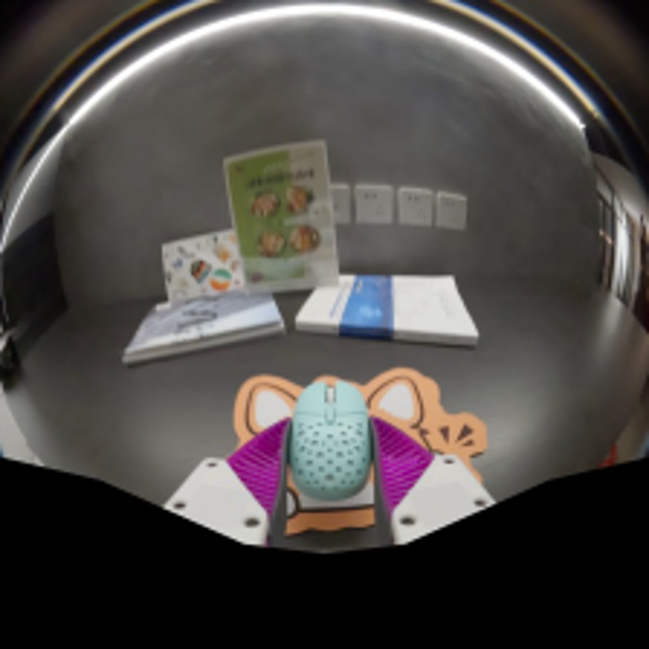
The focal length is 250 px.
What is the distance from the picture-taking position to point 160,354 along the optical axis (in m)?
0.359

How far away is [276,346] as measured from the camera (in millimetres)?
383

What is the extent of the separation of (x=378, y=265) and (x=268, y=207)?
0.298 metres

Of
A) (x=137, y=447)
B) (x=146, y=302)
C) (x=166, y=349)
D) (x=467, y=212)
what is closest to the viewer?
(x=137, y=447)

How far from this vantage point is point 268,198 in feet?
1.502

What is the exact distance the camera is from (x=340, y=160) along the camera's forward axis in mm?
487

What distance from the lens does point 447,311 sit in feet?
1.346

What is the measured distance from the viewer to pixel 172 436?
0.226 m

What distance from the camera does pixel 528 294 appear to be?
0.532m

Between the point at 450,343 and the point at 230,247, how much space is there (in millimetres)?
510

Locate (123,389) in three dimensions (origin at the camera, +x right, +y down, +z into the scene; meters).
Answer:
(-0.311, 0.102, 0.285)

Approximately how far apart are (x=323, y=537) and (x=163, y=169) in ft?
2.538

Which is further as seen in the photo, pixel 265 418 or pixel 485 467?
pixel 265 418

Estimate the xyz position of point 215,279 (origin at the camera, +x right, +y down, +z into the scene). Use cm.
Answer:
(-26.1, -10.6, 56.3)

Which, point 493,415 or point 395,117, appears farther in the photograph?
point 395,117

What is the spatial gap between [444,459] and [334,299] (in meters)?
0.394

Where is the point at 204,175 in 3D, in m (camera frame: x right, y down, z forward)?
(-0.293, -0.361, 0.485)

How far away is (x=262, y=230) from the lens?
1.607 ft

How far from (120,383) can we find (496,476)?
51.2 centimetres

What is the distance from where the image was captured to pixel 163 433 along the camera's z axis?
0.746 feet

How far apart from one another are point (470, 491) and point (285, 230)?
1.684 ft

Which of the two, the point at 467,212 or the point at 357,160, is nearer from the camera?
the point at 357,160

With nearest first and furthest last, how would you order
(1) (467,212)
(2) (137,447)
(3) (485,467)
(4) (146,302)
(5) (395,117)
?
(3) (485,467), (2) (137,447), (5) (395,117), (1) (467,212), (4) (146,302)
